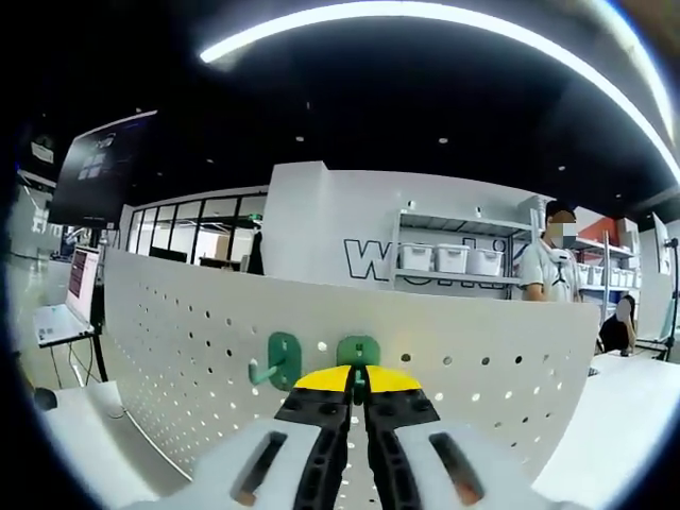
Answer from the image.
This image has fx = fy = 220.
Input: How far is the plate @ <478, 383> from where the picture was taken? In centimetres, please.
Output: 10.9 cm
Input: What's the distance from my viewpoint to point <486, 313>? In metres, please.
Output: 0.114 m
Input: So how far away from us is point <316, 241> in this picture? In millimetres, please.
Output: 2655 mm
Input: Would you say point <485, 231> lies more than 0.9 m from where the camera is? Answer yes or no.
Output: yes
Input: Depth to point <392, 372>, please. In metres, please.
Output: 0.098 m
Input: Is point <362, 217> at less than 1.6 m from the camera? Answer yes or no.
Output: no
